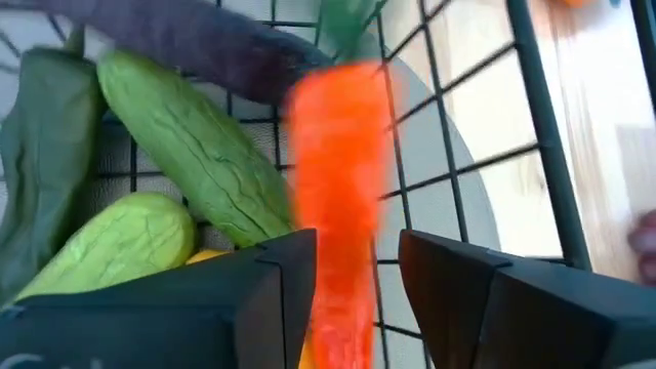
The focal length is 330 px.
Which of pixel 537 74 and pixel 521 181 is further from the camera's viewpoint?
pixel 521 181

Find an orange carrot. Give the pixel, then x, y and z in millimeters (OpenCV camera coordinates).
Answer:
(335,195), at (2, 3, 123)

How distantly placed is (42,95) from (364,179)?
147mm

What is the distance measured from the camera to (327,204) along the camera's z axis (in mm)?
123

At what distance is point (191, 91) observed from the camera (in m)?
0.152

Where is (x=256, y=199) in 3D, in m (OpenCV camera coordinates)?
(-0.034, 0.005, 0.151)

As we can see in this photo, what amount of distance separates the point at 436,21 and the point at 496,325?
9.73 inches

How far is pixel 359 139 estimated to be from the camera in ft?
0.403

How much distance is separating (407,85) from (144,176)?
0.174 meters

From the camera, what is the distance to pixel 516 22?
9.0 centimetres

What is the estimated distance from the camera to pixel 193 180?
151 millimetres

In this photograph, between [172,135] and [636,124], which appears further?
[636,124]

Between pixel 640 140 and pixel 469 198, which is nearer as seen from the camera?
pixel 469 198

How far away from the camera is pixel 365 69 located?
0.123m

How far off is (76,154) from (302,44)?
0.113 metres

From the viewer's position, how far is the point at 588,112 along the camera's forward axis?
0.865 feet

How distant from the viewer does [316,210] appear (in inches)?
4.85

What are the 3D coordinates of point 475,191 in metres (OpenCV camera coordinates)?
(0.097, 0.002, 0.222)
